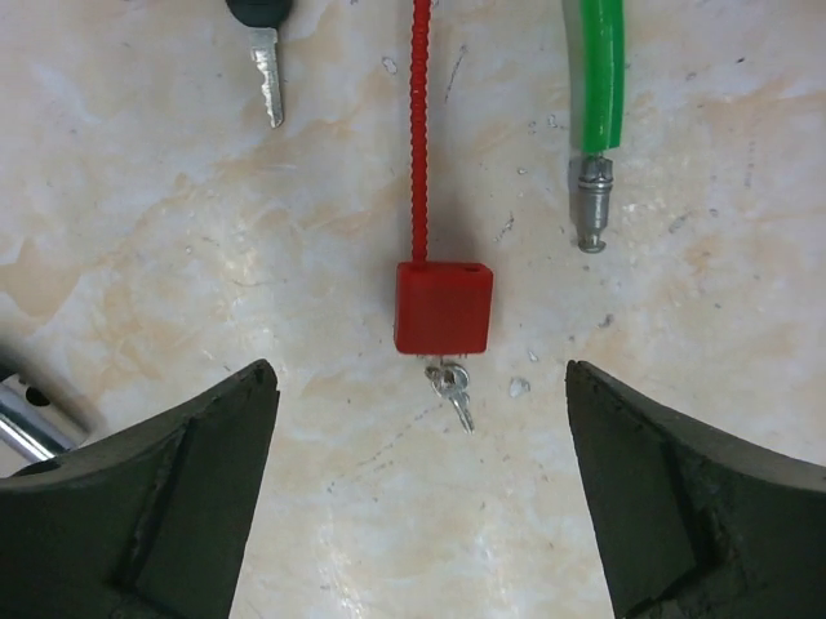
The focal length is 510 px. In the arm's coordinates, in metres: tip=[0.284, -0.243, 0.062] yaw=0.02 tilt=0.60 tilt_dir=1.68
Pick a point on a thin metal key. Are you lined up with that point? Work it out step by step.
Thin metal key: at (448, 379)
Where the gripper would land if it went straight down: (429, 340)
Gap right in the image: about 0.006 m
Gap up in the image: about -0.024 m
Image right, in the arm's axes = (cos(yaw), sin(yaw)) = (cos(0.02), sin(0.02)) = (1.000, 0.020)
Image up, in the arm's axes = (-sin(yaw), cos(yaw)) = (-0.020, 1.000)
Move = gap right * image right + gap up * image up = 0.006 * (1.000, 0.020) + (-0.024) * (-0.020, 1.000) = (0.006, -0.024) m
Target = tip + move = (0.284, -0.243) + (0.006, -0.024) = (0.290, -0.267) m
Length of the move = sqrt(0.006^2 + (-0.024)^2) = 0.025 m
Lined up (within 0.02 m)? 0.025 >= 0.02, so no
